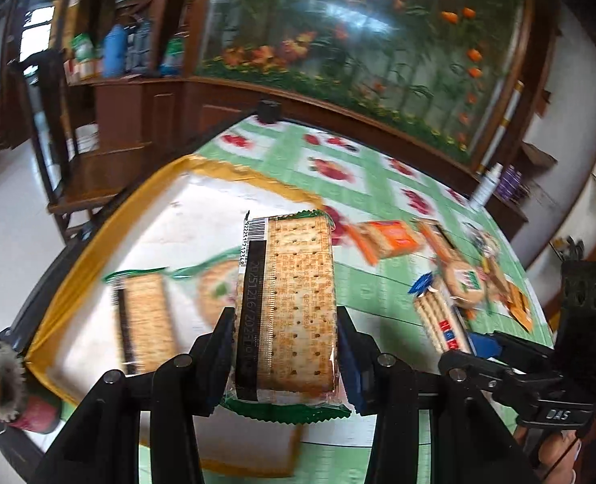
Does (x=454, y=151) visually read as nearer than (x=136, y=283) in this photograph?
No

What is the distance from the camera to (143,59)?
94.2 cm

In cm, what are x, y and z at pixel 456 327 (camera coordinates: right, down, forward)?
(9.6, 5.0, 12.1)

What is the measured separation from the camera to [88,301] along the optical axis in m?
0.141

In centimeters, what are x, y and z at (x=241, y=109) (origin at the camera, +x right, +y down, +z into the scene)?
(-29.3, -71.1, 117.4)

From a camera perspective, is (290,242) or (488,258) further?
(488,258)

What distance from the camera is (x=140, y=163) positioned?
0.774 m

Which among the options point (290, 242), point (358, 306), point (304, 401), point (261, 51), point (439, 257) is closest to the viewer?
point (304, 401)

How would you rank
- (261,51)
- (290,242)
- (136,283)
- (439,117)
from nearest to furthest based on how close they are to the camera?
(290,242), (136,283), (261,51), (439,117)

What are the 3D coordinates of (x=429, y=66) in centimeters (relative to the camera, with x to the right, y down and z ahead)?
(73.3, -96.2, 96.7)

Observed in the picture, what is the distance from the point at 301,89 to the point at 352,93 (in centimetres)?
27.5

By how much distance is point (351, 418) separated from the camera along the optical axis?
154 mm

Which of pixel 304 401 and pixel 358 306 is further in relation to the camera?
pixel 358 306

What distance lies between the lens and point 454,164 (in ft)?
4.016

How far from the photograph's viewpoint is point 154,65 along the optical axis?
97.4cm

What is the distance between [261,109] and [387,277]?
509 mm

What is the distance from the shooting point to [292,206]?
1.022 ft

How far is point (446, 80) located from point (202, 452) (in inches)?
64.95

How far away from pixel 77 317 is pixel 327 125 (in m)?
1.314

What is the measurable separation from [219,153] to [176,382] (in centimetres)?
39.5

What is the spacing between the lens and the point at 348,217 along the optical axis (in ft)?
1.168

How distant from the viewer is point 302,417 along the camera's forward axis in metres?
0.086

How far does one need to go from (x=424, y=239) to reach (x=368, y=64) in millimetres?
1141
